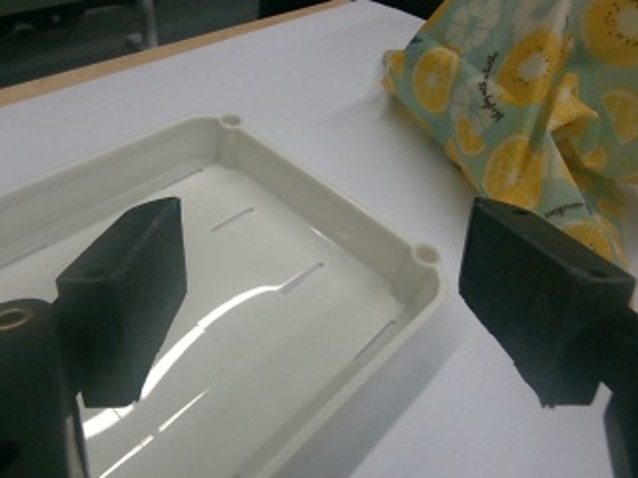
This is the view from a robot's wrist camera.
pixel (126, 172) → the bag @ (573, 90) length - 301 mm
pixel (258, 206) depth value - 297 mm
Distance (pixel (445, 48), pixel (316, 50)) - 189 mm
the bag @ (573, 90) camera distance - 297 mm
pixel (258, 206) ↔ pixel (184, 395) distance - 137 mm
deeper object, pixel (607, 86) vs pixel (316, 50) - Pixel (316, 50)
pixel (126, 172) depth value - 276 mm
